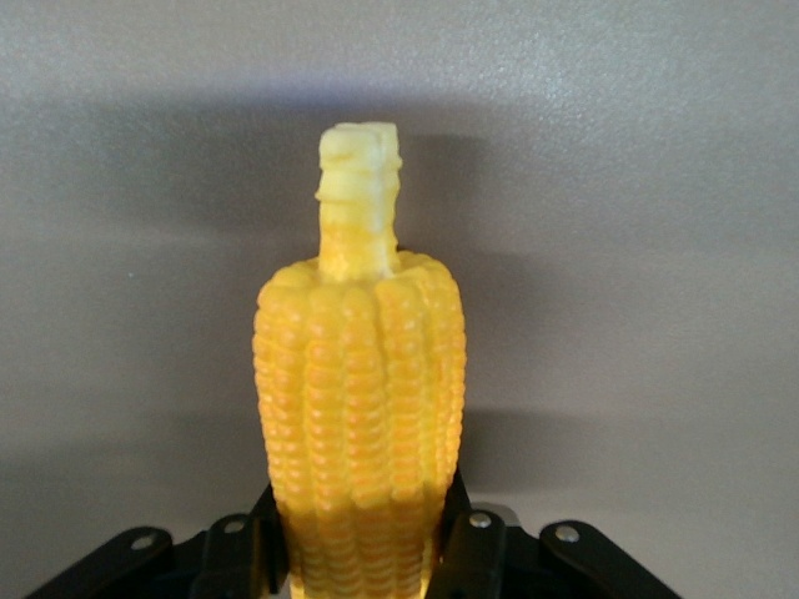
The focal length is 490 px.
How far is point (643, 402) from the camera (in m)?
0.15
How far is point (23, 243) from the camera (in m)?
0.14
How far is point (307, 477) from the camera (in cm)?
10.8
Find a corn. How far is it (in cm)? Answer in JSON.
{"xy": [358, 342], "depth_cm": 9.8}
